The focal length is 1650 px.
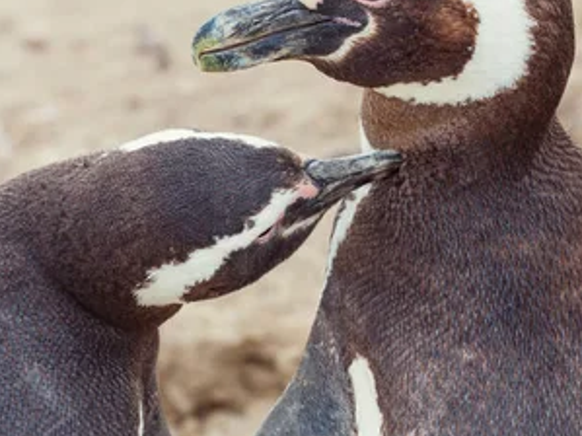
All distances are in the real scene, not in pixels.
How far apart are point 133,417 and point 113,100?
7.38ft

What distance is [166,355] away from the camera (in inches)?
147

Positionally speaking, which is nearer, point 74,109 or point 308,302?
point 308,302

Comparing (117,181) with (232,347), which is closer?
(117,181)

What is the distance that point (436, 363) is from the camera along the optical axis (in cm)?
236

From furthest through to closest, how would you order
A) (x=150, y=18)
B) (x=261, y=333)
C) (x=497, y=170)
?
(x=150, y=18)
(x=261, y=333)
(x=497, y=170)

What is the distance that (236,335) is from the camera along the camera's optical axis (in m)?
3.70

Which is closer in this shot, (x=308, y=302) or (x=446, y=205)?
(x=446, y=205)

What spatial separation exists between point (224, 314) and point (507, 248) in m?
1.46

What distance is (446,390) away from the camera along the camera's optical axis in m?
2.35

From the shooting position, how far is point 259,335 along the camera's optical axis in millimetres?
3687

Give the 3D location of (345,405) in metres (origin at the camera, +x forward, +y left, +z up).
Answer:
(2.46, -0.08, -0.28)

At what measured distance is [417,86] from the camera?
235cm

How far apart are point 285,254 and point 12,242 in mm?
410

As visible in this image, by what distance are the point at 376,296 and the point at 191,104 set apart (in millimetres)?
2267

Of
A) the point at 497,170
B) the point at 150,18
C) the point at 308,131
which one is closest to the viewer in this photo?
the point at 497,170

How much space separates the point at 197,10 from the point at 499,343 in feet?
10.1

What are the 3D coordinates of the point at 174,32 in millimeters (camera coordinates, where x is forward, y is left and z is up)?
(5134, 364, 580)

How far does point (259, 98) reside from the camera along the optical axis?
461 cm

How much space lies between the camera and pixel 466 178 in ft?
7.80

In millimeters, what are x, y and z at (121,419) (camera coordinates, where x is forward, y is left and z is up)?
(2492, 255, -303)

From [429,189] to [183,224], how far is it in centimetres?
36

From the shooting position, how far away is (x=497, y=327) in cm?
237
